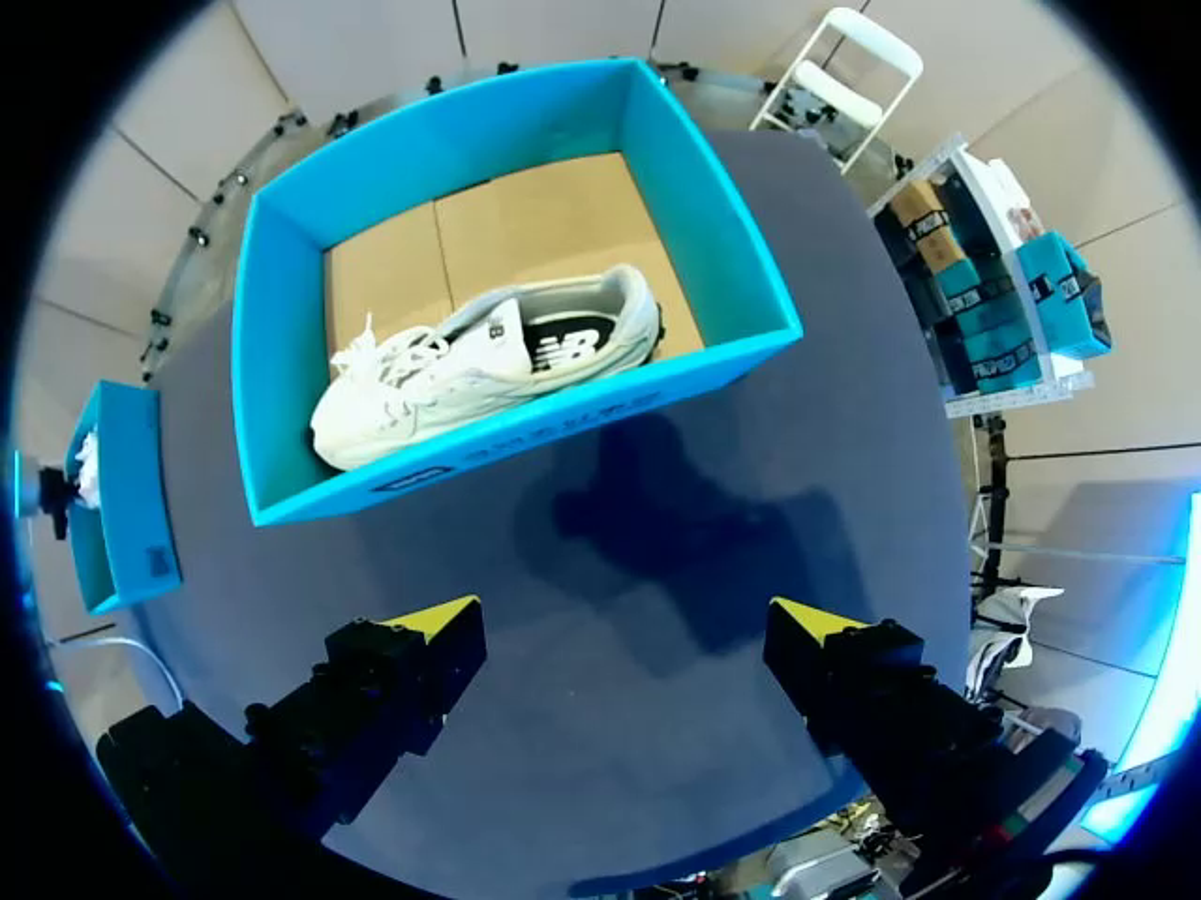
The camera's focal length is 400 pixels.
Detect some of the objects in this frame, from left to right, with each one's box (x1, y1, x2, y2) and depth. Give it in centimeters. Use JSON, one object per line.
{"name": "white sneaker", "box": [312, 264, 662, 471], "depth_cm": 22.2}
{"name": "brown cardboard box", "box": [327, 154, 704, 358], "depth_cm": 33.6}

